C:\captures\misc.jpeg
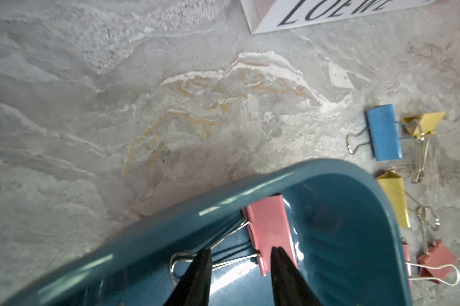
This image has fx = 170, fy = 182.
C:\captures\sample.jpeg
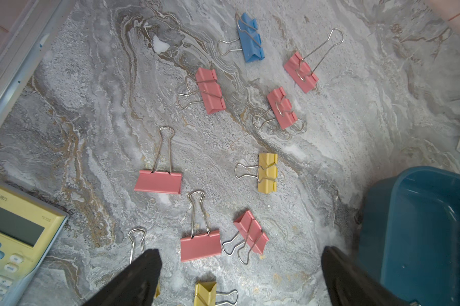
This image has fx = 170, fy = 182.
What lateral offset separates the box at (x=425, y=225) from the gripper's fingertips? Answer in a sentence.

It's 11.9 in to the right.

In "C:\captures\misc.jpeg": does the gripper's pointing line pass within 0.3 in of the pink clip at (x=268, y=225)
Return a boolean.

False

